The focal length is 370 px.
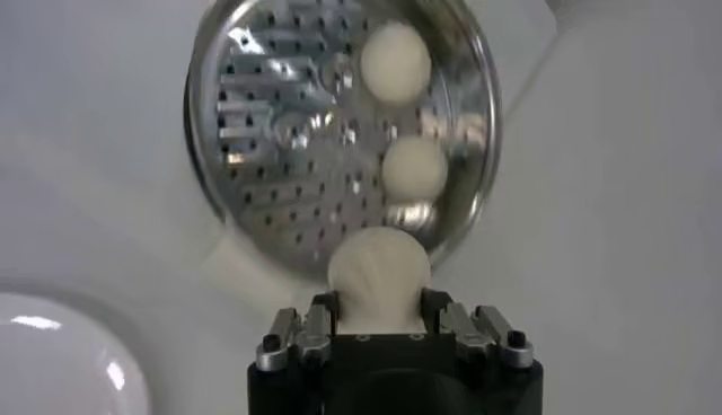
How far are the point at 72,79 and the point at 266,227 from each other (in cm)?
27.8

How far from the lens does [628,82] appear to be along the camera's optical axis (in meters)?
0.60

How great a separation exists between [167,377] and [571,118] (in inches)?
27.97

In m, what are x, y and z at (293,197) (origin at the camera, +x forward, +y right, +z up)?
(0.358, -0.067, 0.016)

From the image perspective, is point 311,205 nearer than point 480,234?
Yes

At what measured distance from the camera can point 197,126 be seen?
0.31 metres

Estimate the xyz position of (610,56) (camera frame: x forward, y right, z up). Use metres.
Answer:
(0.609, 0.410, 0.261)

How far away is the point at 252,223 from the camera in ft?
1.12

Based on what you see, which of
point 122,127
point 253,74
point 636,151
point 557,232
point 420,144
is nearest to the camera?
point 253,74

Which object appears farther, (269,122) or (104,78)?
(104,78)

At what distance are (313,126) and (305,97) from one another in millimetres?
29

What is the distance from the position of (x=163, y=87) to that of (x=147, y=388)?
35.1 cm

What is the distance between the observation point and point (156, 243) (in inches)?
17.38

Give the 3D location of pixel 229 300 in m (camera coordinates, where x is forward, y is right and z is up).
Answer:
(0.483, -0.175, -0.112)

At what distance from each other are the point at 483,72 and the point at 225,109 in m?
0.25

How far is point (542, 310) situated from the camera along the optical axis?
73.0cm

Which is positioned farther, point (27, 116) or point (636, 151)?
point (636, 151)

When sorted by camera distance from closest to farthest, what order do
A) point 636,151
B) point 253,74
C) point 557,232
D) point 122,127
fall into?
point 253,74
point 122,127
point 636,151
point 557,232

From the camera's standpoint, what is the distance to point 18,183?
1.251ft

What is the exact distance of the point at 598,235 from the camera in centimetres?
72.0

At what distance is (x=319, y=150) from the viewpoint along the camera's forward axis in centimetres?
36.8

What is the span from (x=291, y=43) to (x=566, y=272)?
668 mm

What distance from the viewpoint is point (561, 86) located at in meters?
0.65
